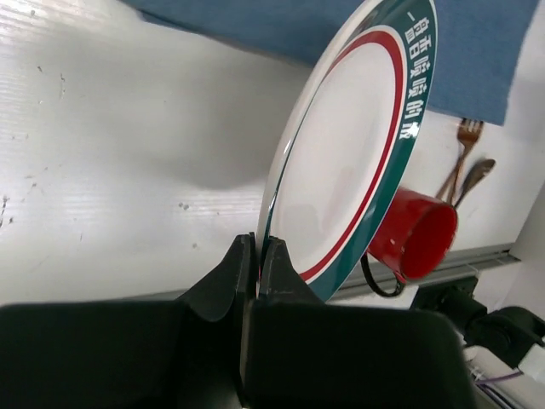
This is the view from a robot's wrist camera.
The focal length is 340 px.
Check if the surface at (282, 210) is closer to camera than the surface at (516, 198). Answer yes or no. yes
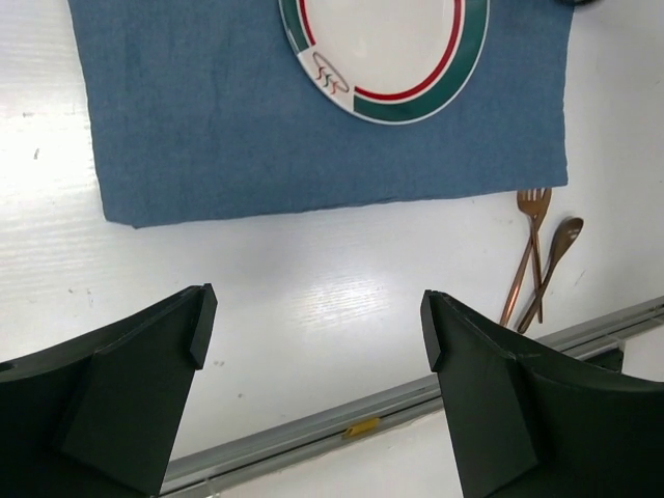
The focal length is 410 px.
Check if the surface at (304, 384) is closer to camera than the surface at (553, 309). Answer yes or no. yes
